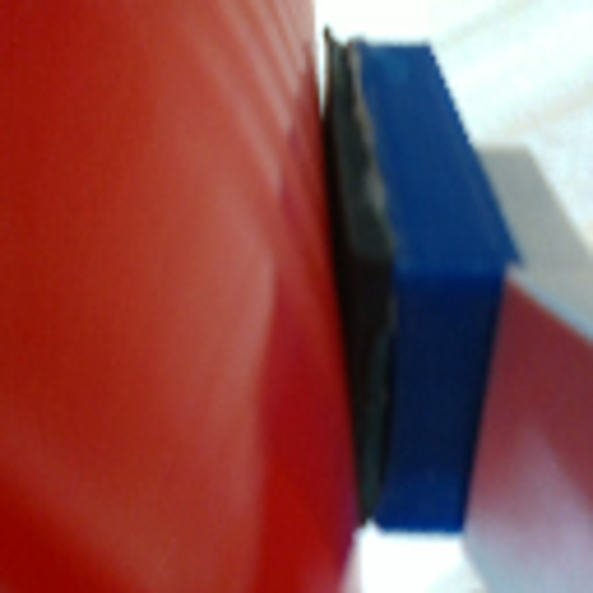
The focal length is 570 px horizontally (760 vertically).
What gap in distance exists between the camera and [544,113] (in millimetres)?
176

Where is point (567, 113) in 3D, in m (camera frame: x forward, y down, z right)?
(0.176, -0.041, 0.082)

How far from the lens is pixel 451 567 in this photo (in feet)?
0.95

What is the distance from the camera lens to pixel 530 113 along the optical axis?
176mm

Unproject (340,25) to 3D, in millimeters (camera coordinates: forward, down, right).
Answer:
(156, -55, 12)

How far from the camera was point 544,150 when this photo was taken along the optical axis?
182 mm

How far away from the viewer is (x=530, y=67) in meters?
0.17

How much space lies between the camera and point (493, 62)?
0.17 metres

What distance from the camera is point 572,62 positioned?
16.8 centimetres

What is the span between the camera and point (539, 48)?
0.17 meters

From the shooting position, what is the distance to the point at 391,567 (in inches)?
11.21
